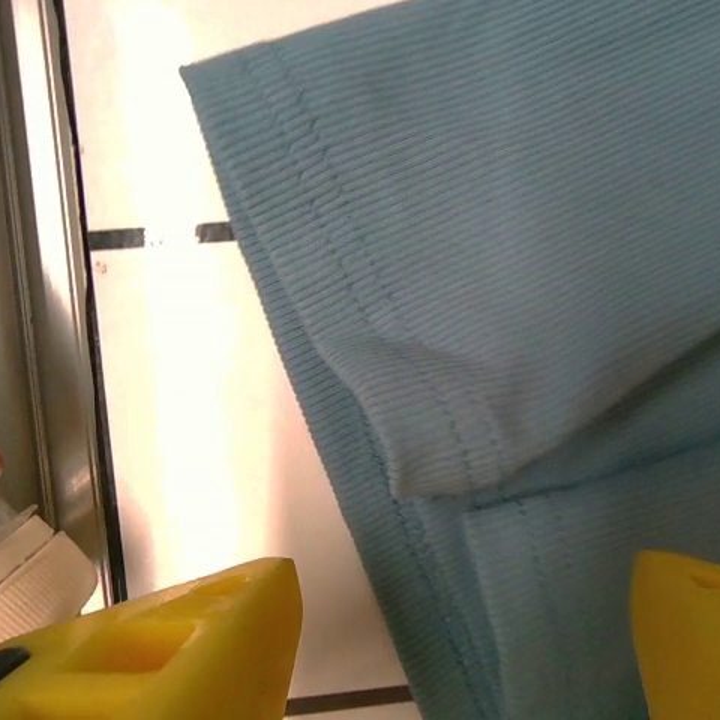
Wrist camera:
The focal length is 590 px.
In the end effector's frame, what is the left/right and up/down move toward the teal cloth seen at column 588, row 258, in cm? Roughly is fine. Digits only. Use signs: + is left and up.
(-3, 4)
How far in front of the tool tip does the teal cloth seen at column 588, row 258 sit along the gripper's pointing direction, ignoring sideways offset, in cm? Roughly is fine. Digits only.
5
